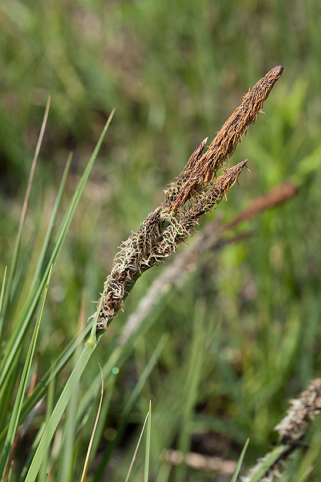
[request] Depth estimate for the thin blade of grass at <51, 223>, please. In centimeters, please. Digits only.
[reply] 14.8
